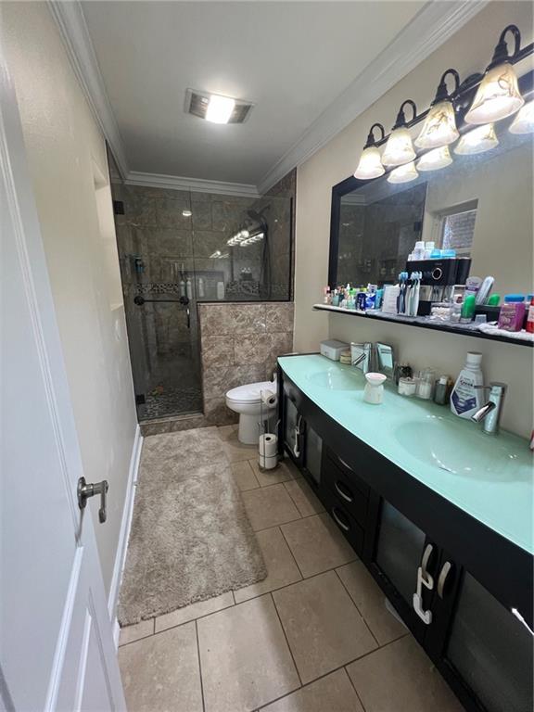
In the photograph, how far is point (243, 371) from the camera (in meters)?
2.70

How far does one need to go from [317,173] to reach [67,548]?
2.47 m

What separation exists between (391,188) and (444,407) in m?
1.17

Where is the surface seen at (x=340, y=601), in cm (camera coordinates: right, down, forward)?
(33, 110, 127)

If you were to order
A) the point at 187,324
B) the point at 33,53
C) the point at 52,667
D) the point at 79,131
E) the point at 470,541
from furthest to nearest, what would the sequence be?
the point at 187,324 > the point at 79,131 > the point at 33,53 > the point at 470,541 > the point at 52,667

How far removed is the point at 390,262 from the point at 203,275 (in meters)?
1.99

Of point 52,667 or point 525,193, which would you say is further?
point 525,193

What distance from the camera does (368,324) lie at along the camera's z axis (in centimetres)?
177

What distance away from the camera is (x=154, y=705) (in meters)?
0.96

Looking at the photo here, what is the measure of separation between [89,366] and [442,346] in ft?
5.18

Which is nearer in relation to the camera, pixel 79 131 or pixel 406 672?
pixel 406 672

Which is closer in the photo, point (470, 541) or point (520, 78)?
point (470, 541)

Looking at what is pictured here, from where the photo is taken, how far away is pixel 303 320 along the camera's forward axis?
101 inches

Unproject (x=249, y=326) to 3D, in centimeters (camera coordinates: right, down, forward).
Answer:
(-16, -27, 263)

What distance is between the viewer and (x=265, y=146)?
222 cm

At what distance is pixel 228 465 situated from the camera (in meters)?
2.15

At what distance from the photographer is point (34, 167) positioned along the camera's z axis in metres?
0.81

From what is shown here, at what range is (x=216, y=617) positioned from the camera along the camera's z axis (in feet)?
3.95

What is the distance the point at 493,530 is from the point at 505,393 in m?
0.60

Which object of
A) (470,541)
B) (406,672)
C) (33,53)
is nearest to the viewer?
(470,541)

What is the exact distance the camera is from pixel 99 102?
1616 millimetres

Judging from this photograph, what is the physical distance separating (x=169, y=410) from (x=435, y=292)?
7.87 feet

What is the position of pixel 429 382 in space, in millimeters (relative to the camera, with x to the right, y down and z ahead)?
(769, 125, 1330)
